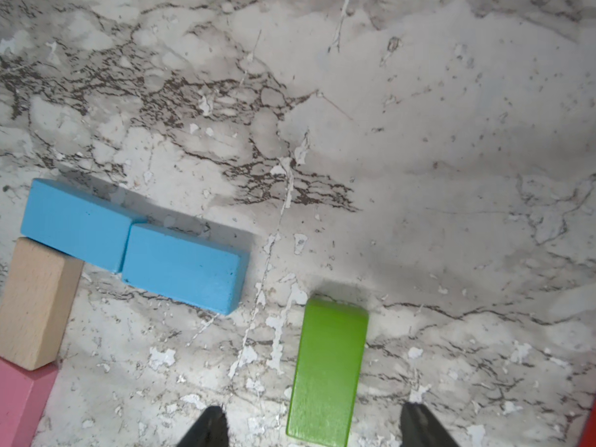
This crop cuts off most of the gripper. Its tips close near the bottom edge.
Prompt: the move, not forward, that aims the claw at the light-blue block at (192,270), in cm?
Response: left: 6 and up: 0

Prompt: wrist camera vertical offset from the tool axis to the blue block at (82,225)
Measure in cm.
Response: up: 2

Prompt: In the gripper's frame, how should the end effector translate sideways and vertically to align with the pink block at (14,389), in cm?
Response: left: 16 and down: 6

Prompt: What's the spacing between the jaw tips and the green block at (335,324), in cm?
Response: 6

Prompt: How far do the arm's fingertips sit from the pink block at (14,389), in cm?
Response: 18

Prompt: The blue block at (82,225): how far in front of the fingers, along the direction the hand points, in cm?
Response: 9

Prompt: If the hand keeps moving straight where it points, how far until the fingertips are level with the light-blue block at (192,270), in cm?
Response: 7

